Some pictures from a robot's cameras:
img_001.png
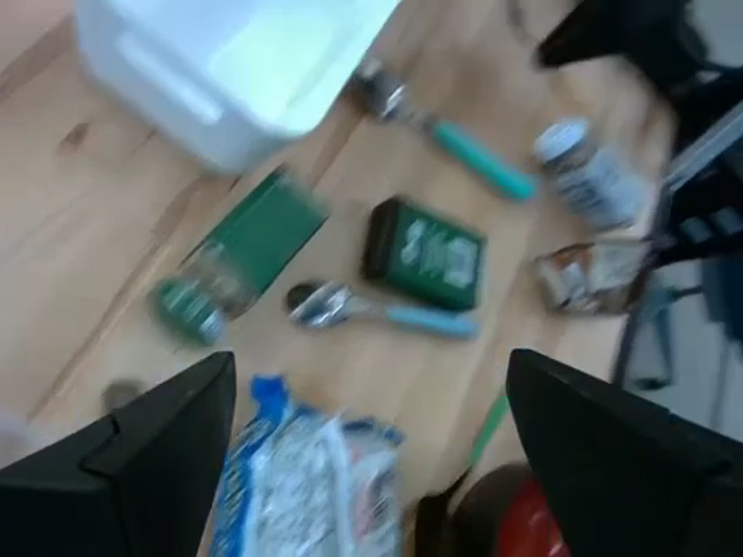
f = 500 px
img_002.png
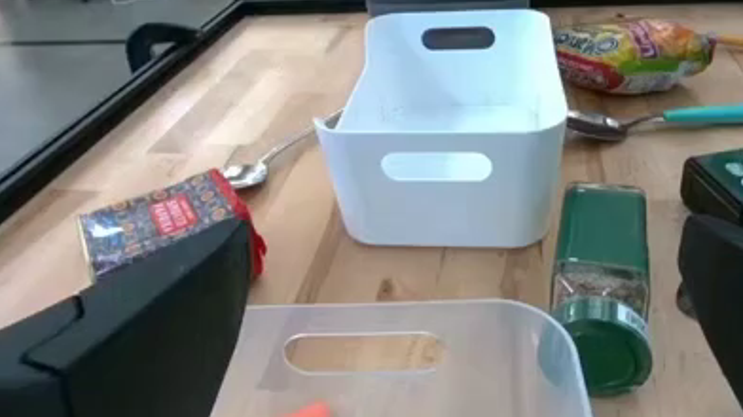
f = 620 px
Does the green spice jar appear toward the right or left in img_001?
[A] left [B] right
[A]

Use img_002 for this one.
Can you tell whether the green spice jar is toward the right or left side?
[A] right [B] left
[A]

